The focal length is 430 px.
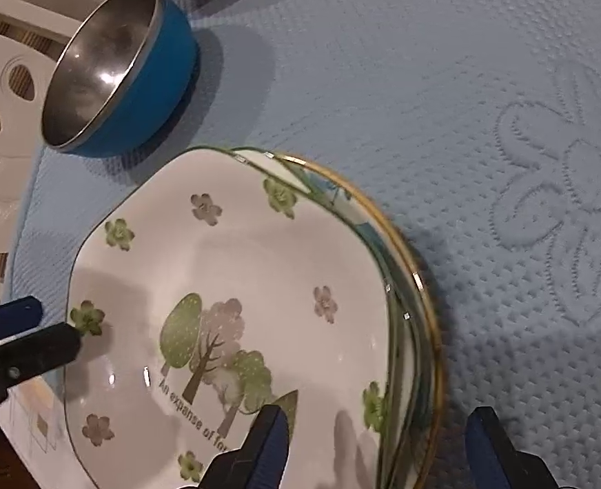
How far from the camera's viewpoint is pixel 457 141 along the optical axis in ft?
0.521

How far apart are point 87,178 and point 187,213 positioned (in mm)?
176

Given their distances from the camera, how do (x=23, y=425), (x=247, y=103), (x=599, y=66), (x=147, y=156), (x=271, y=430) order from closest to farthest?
(x=271, y=430)
(x=599, y=66)
(x=247, y=103)
(x=147, y=156)
(x=23, y=425)

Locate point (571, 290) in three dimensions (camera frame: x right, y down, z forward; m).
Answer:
(0.095, 0.014, 0.127)

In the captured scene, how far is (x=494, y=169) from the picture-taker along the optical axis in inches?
5.88

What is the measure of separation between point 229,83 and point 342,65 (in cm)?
6.9

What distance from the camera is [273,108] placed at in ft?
0.681

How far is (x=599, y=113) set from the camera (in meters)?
0.132

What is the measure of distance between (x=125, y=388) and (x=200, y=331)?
54 millimetres

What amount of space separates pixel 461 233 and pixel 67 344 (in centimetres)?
17.1

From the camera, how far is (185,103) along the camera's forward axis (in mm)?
243

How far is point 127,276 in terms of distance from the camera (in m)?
0.185

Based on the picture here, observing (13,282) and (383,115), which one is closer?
(383,115)

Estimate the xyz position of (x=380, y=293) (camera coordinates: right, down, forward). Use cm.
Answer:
(2.3, 1.4, 11.9)

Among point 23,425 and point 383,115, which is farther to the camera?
point 23,425

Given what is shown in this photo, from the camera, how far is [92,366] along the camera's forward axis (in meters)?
0.190

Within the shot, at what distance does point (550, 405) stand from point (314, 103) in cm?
16.5

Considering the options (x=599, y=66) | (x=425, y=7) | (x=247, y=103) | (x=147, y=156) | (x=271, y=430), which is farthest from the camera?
(x=147, y=156)

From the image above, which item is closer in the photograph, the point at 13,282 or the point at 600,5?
the point at 600,5

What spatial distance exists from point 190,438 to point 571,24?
24.4cm

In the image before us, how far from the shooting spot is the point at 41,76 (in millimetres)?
405

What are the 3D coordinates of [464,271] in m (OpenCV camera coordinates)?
(0.060, 0.009, 0.148)

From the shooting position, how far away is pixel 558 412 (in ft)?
0.396
